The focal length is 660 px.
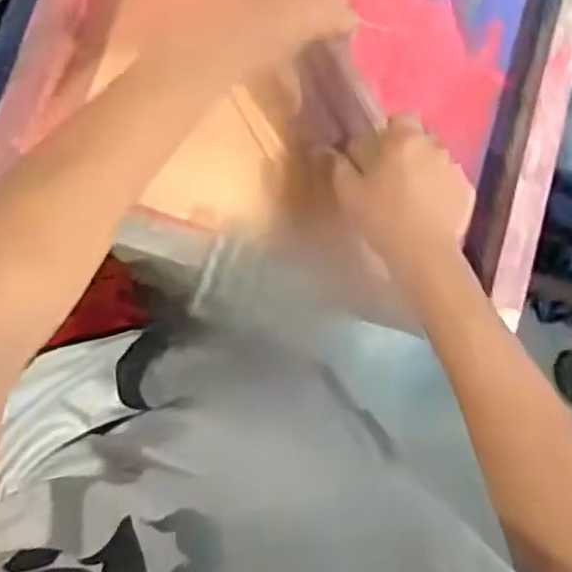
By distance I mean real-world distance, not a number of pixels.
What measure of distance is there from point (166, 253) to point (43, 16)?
0.736 ft

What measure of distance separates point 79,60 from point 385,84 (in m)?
0.272

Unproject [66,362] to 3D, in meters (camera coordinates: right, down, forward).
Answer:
(-0.189, 0.059, 0.593)

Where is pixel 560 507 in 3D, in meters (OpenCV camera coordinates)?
(0.154, 0.118, 0.408)

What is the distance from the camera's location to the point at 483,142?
1.920 ft

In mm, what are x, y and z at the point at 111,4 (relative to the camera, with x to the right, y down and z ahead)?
(-153, -247, 538)

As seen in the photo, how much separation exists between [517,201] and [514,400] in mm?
196

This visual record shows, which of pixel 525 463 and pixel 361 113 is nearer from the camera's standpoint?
pixel 525 463

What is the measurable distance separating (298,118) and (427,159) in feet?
0.374

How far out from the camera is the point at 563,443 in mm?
414

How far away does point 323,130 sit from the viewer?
51.1cm

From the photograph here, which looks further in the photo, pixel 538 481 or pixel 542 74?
pixel 542 74

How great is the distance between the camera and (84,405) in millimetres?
502

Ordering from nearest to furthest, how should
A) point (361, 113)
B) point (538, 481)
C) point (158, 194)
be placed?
1. point (538, 481)
2. point (361, 113)
3. point (158, 194)

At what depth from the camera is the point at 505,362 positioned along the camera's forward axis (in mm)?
428

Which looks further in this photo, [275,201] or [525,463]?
[275,201]

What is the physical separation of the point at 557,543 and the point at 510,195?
268 mm

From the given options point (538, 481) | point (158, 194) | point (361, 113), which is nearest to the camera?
point (538, 481)

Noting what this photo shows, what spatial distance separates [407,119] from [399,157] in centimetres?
4.9

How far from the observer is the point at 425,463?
53.1cm

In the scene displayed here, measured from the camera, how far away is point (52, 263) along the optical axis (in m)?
0.356

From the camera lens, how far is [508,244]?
1.821 feet

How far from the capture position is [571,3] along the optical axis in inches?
21.25
